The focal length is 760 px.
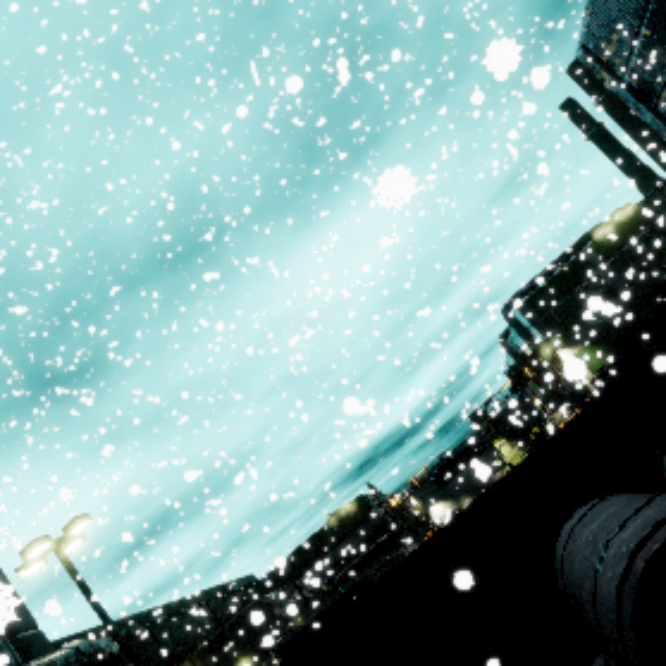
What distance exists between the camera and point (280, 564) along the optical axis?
8.91m

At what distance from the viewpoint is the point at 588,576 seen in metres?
3.31

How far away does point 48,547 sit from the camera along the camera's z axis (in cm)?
2040

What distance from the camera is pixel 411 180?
9.74 feet

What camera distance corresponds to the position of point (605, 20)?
3091cm

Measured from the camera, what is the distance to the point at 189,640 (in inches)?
1826

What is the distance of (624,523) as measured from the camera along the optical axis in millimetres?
3094

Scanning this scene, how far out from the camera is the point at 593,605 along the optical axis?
3078mm
